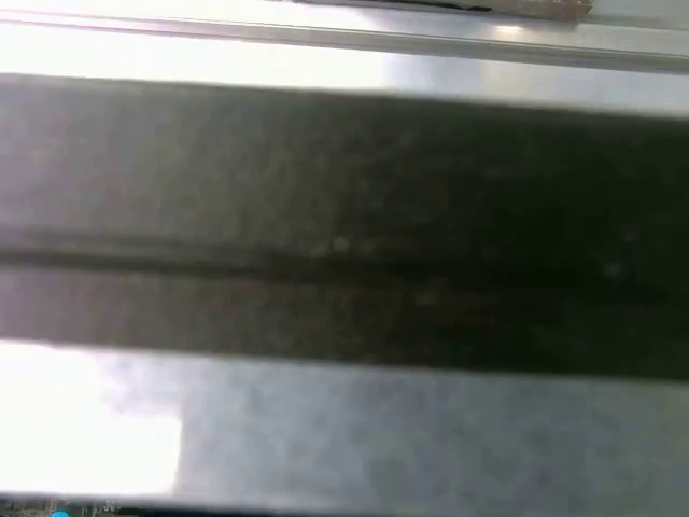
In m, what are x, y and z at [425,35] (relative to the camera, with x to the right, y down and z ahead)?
(0.040, -0.109, 0.202)

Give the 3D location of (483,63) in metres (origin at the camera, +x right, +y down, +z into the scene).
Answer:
(0.068, -0.096, 0.203)

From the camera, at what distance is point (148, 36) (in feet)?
0.66

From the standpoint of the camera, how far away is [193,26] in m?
0.20

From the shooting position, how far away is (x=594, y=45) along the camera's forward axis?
0.20 metres

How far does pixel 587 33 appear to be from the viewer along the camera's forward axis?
20.4 cm

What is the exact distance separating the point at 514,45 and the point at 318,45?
94 millimetres

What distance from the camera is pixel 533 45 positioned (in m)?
0.20

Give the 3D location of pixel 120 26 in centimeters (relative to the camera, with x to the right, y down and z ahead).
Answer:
(-10.5, -11.2, 20.0)

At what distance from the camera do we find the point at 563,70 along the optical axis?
203mm

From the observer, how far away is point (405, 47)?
20.3cm

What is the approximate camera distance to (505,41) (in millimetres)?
203

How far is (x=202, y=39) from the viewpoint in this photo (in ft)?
0.66
